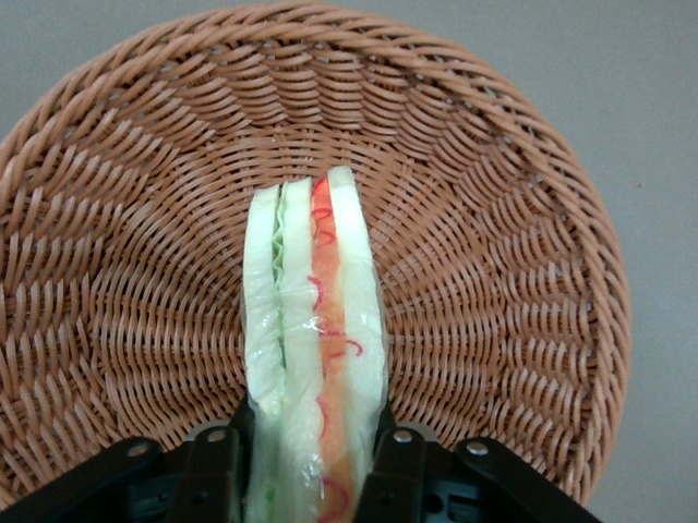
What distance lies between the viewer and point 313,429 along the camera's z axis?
0.410ft

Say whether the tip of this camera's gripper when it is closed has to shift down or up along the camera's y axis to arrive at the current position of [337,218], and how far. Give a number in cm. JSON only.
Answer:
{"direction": "up", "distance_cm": 7.0}

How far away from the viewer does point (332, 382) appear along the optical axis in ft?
0.430

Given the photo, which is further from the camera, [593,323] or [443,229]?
[443,229]

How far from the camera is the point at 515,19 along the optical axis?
0.725ft

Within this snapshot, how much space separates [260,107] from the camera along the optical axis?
0.652ft

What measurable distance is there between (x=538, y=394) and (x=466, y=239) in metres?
0.085

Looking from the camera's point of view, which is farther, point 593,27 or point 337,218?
point 593,27

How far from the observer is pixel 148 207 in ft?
0.698

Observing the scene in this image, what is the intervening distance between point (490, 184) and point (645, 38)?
12.6 cm

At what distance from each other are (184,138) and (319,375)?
5.42 inches

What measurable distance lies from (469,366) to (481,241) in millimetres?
67

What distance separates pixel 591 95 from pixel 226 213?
20.4cm

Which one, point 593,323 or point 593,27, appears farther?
point 593,27

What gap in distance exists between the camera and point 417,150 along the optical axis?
0.207 meters

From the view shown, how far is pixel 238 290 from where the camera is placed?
8.67 inches

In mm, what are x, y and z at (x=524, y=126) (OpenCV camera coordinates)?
(71, -58, 173)

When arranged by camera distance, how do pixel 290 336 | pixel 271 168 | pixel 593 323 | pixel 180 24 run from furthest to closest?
pixel 271 168, pixel 593 323, pixel 180 24, pixel 290 336

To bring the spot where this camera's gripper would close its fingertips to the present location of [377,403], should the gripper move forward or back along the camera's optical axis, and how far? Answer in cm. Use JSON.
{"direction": "back", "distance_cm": 2.8}

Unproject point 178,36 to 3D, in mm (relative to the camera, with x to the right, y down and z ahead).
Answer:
(-67, -90, 163)

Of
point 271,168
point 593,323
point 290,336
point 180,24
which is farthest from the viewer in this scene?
point 271,168

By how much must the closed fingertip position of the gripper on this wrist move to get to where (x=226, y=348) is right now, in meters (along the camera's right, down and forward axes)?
(-0.054, -0.010, 0.060)

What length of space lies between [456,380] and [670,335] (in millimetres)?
132

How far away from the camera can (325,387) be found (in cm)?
13.0

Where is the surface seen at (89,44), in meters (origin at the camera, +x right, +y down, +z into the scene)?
(-0.133, -0.114, 0.214)

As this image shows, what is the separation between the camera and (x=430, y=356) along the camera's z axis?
225 millimetres

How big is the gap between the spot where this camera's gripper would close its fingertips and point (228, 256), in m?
0.094
